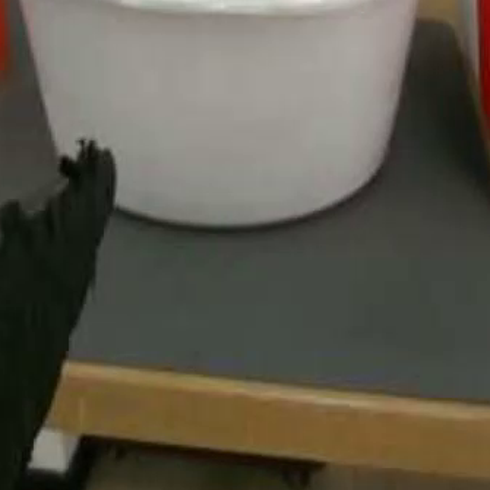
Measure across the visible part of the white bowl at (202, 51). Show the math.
True size ≈ 17.7 cm
Edges: (30, 36), (403, 70)
Size in pixels = sqrt((403 - 30)^2 + (70 - 36)^2) = 375 px
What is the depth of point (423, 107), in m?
0.487
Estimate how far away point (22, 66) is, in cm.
48.7
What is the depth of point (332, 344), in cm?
29.0
